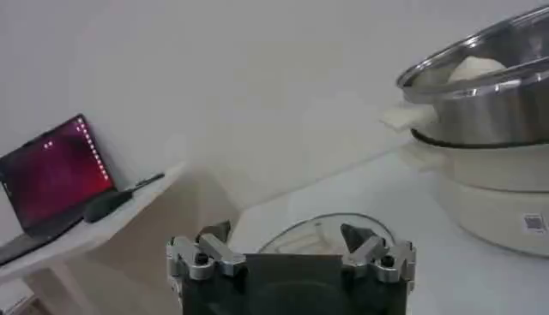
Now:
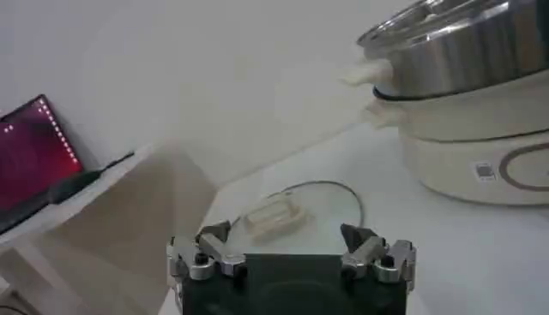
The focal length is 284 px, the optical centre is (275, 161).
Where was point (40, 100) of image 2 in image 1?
[79, 119]
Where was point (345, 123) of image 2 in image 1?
[372, 153]
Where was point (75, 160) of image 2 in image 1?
[106, 177]
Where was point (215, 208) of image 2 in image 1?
[238, 231]
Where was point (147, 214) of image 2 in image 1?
[171, 233]
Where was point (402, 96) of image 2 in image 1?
[446, 142]
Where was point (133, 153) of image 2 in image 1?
[163, 174]
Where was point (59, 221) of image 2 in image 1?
[97, 242]
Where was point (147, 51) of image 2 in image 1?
[182, 77]
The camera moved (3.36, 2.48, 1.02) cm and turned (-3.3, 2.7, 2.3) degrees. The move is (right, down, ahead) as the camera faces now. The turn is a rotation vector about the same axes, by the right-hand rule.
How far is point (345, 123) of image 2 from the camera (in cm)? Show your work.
In image 1: (372, 153)
Lens distortion: small
Corrected for the turn = (372, 153) rotated by (3.3, -2.7, -2.3) degrees = (357, 133)
Parallax in x = 357 - 345 = 12 px
Pixels from centre = 357 - 275 = 82 px
Depth = (focal length * move right - pixels from centre * move ahead) / parallax = (284 * 3.36 - 82 * 1.02) / 12 = (954.24 - 83.64) / 12 = 870.6 / 12 = 72.5 cm
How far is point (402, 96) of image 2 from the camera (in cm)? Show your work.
In image 1: (446, 142)
Lens distortion: small
Corrected for the turn = (446, 142) rotated by (3.3, -2.7, -2.3) degrees = (428, 120)
Parallax in x = 428 - 402 = 26 px
Pixels from centre = 428 - 275 = 153 px
Depth = (focal length * move right - pixels from centre * move ahead) / parallax = (284 * 3.36 - 153 * 1.02) / 26 = (954.24 - 156.06) / 26 = 798.18 / 26 = 30.7 cm
